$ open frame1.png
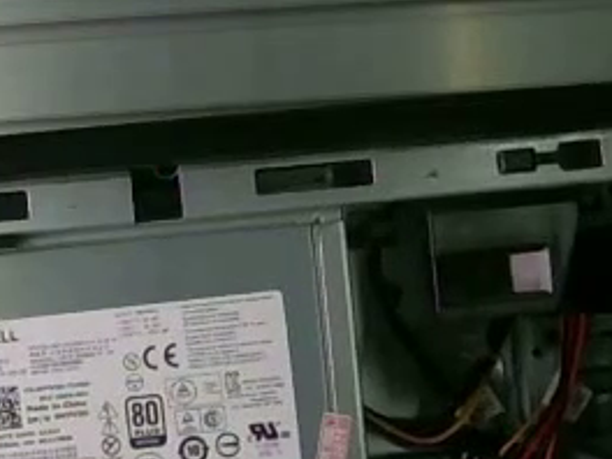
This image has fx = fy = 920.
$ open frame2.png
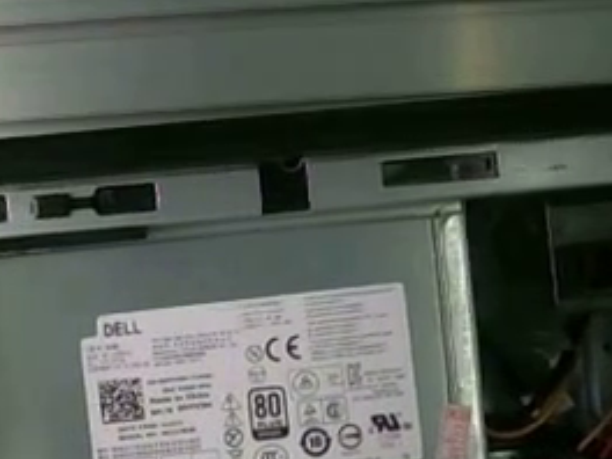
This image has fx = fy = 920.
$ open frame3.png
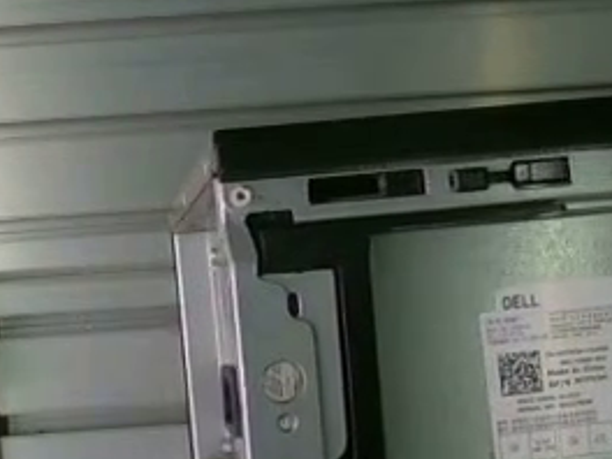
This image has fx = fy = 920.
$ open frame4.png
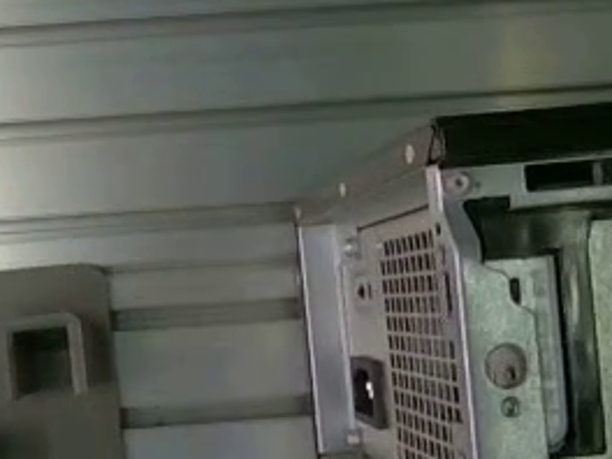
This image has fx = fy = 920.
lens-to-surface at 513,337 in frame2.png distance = 0.384 m
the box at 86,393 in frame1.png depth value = 0.206 m
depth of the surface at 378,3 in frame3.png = 0.392 m
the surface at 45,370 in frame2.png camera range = 0.204 m
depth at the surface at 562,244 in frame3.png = 0.231 m
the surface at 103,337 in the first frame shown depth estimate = 0.207 m
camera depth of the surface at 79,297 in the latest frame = 0.355 m
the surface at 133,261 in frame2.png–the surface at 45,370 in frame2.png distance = 0.032 m
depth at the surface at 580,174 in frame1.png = 0.224 m
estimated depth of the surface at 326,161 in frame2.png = 0.211 m
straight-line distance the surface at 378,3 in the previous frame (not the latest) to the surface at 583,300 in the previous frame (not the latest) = 0.198 m
